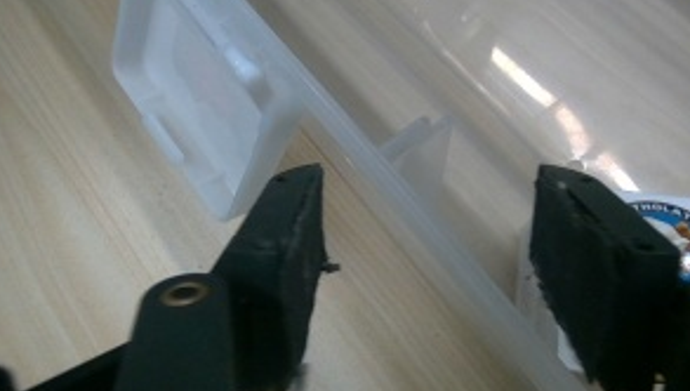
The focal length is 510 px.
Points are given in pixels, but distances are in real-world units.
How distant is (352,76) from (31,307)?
0.15 m

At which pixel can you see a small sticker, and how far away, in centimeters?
[688,227], 11.6 centimeters

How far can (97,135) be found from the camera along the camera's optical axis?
220 millimetres

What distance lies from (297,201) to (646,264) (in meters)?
0.05

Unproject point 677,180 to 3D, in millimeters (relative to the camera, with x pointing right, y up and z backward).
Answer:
(126, 6, -184)

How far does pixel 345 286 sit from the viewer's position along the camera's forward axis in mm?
190

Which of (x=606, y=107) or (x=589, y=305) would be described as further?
(x=606, y=107)

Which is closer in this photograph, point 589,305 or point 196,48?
point 589,305

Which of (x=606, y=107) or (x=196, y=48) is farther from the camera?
(x=606, y=107)

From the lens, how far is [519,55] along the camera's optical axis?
20.5cm

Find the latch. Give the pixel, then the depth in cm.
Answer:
(187,116), 15.0 cm

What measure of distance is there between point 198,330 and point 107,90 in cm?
19.2

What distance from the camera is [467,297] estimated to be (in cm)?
18.3

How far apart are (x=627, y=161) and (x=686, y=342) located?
0.14 m

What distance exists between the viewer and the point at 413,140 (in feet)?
0.66

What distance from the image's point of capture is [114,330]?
0.20 meters

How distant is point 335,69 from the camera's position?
0.21m

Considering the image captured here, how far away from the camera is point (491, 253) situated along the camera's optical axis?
0.610 feet

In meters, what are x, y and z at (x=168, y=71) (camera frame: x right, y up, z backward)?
(-0.051, 0.036, -0.151)
